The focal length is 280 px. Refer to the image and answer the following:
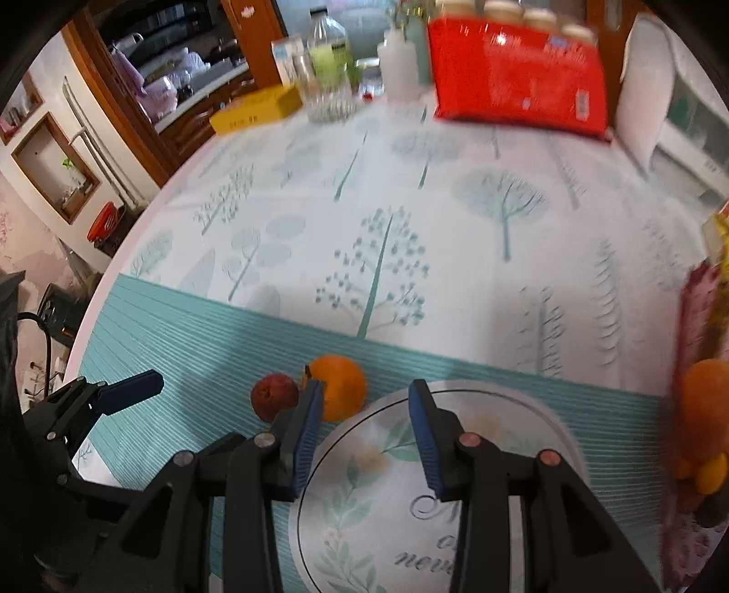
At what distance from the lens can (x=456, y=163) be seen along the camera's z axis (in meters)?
0.259

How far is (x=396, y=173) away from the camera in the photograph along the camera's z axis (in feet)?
0.865

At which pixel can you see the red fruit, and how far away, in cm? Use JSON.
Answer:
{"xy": [274, 397], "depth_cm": 15.6}

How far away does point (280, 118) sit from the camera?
0.388 metres

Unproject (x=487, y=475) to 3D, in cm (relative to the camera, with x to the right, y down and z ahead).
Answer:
(3.3, 4.4, 6.1)

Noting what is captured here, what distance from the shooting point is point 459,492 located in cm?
6.4

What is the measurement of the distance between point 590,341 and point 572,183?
19.4 centimetres

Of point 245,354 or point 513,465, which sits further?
point 245,354

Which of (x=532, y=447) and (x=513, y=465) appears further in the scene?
(x=532, y=447)

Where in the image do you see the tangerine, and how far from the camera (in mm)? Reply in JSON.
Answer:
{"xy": [340, 388], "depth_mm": 148}

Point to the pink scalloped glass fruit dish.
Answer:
(697, 310)

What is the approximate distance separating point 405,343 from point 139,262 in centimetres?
37.8

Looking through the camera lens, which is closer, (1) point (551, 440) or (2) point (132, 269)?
(1) point (551, 440)

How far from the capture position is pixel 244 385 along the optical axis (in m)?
0.190

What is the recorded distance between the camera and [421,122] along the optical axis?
0.311m

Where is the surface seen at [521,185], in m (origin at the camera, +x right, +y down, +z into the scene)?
(0.160, -0.132, 0.232)

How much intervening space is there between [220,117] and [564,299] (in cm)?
62.5

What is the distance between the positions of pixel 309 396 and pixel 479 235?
187mm

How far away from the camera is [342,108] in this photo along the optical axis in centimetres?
33.8

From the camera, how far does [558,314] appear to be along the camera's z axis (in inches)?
6.75
